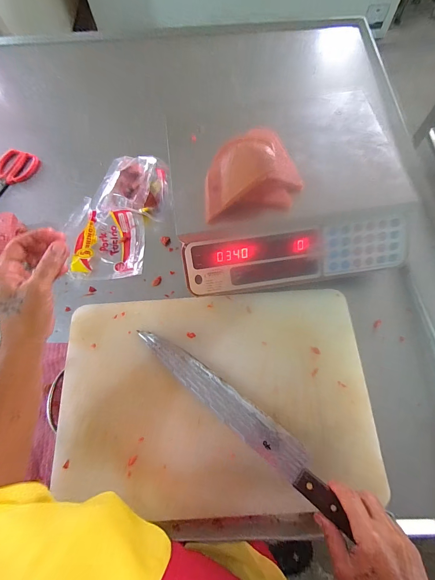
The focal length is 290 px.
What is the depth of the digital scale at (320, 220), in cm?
46.8
